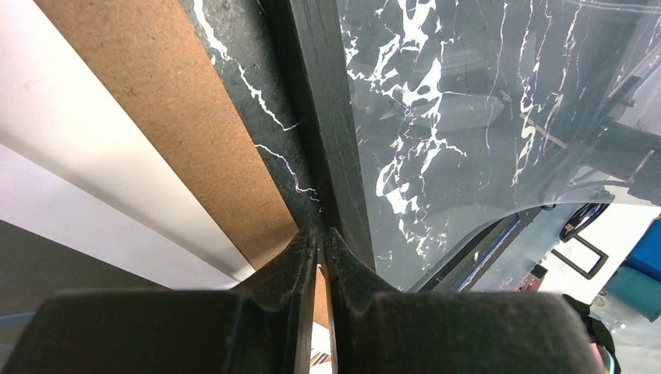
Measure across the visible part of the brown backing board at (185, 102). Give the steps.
True size ≈ 2.6 cm
Edge pixels: (146, 135), (217, 76)
Size in pixels = sqrt((217 - 146)^2 + (135 - 76)^2) = 92 px
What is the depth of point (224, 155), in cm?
11.0
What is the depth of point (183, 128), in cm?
9.7
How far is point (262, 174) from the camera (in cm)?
12.5
